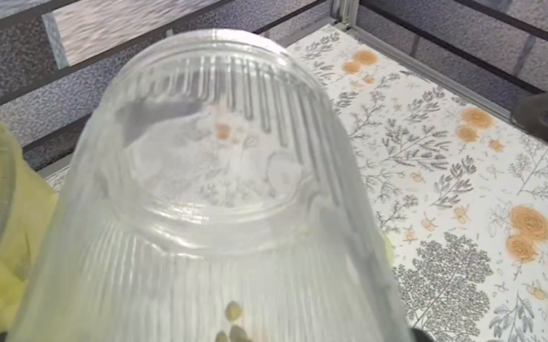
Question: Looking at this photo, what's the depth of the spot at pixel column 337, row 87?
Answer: about 0.739 metres

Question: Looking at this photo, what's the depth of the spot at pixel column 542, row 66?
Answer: about 0.720 metres

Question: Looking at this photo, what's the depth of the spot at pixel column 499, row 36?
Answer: about 0.740 metres

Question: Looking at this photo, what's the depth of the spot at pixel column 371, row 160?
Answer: about 0.642 metres

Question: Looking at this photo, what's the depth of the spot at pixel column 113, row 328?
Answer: about 0.094 metres

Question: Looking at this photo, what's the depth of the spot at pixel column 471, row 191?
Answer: about 0.621 metres

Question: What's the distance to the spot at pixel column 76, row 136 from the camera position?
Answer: about 0.629 metres

